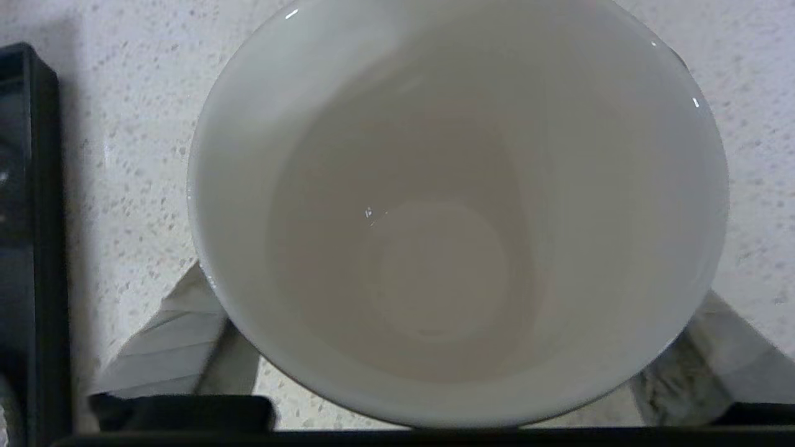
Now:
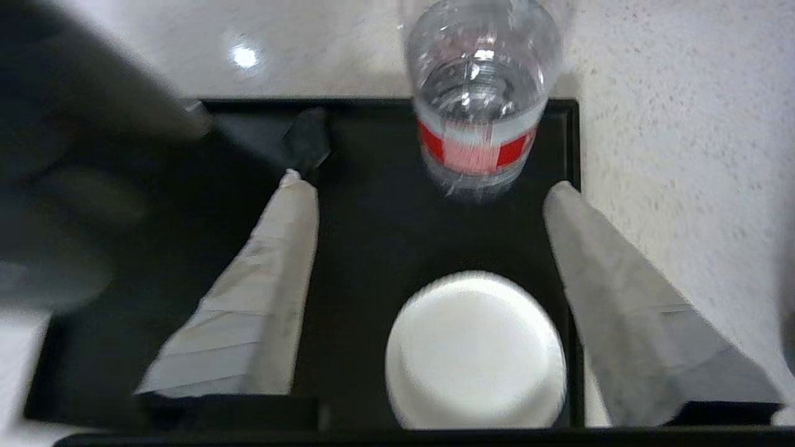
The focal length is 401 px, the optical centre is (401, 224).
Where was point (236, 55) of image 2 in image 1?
out of view
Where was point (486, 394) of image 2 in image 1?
out of view
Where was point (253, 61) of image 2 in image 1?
out of view
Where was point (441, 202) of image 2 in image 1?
out of view
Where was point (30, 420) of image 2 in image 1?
out of view
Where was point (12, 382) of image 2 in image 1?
out of view
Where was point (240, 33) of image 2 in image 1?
out of view
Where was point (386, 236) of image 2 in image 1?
out of view
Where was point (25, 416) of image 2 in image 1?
out of view
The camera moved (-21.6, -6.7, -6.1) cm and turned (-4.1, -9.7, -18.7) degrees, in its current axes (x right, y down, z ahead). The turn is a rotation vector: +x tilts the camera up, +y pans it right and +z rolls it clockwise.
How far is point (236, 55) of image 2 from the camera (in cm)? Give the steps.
Same point in image 1: out of view, so can't triangulate
Estimated depth ≈ 30.3 cm
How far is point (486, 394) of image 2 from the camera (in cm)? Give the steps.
Same point in image 1: out of view, so can't triangulate
Estimated depth ≈ 23.1 cm
